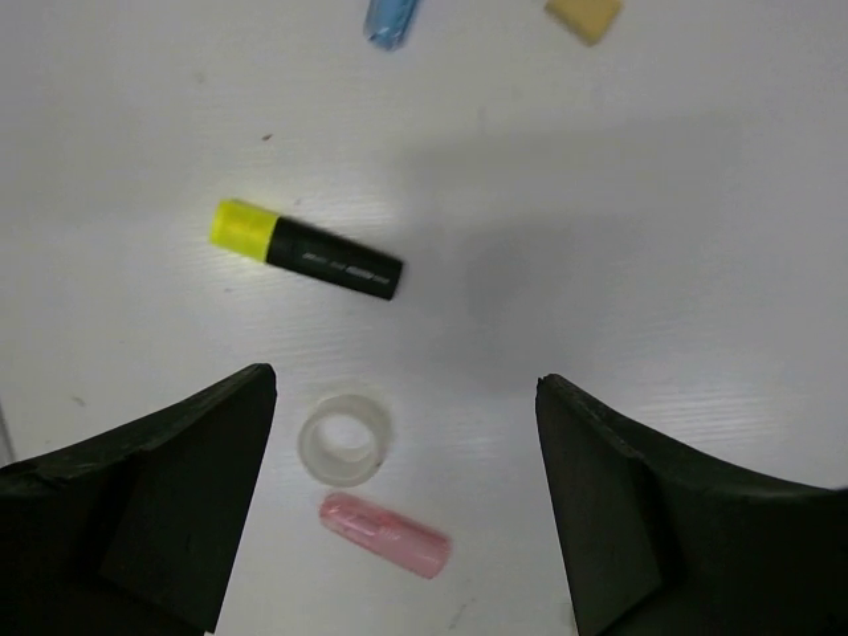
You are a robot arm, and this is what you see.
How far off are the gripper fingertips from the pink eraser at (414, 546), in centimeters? 21 centimetres
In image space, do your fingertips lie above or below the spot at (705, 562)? above
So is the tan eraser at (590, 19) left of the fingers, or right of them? right
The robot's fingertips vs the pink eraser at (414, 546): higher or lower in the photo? higher
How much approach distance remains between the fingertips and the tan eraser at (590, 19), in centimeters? 21 centimetres
